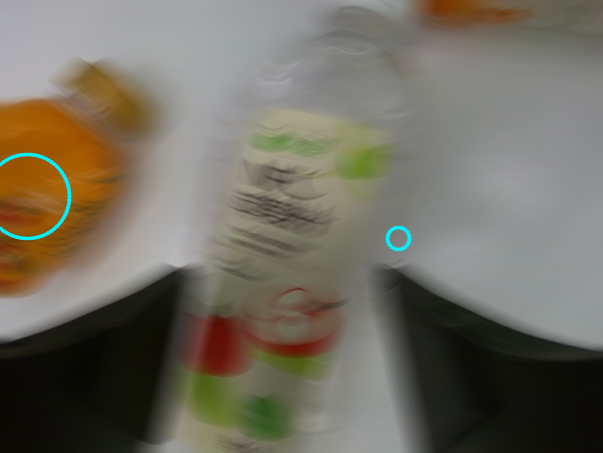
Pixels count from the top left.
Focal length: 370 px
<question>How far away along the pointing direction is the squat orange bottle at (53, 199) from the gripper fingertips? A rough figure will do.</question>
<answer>4 cm.</answer>
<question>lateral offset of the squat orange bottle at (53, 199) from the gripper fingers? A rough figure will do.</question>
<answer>11 cm to the left.</answer>
